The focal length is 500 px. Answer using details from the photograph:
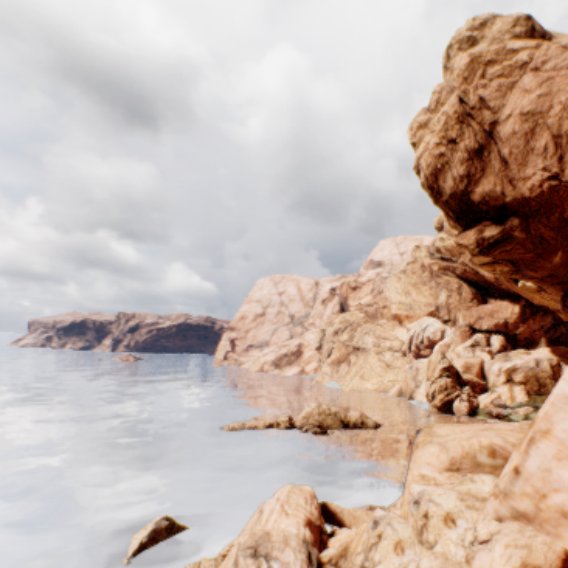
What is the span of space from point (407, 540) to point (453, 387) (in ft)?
188

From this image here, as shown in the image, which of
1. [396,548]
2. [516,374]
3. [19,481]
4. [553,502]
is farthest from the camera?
[516,374]

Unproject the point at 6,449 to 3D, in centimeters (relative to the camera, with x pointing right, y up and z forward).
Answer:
(-2235, -1382, 4228)

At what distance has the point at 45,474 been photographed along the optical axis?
35158 mm

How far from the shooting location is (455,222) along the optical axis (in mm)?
44086

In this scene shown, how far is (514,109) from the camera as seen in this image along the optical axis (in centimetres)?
3539

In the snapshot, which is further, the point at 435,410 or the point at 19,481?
the point at 435,410

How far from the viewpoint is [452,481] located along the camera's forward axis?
11.6 m

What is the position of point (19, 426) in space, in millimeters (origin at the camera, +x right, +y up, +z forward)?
(-26200, -14655, 52143)

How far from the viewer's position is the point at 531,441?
8.52m

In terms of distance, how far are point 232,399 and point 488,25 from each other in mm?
55296

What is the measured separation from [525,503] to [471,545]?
151 centimetres

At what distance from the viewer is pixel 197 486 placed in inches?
1270

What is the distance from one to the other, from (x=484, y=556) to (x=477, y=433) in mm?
3946

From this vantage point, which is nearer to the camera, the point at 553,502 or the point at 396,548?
the point at 553,502

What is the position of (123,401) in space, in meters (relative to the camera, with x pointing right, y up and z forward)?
(-21.63, -16.52, 69.94)

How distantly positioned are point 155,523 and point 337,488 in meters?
12.6

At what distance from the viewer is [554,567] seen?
7314 millimetres

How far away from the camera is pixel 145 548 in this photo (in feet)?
74.6

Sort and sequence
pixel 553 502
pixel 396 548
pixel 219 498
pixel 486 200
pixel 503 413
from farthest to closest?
pixel 503 413 → pixel 486 200 → pixel 219 498 → pixel 396 548 → pixel 553 502

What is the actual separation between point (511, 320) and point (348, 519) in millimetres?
66869

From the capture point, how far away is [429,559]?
903 centimetres

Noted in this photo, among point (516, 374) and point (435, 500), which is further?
point (516, 374)
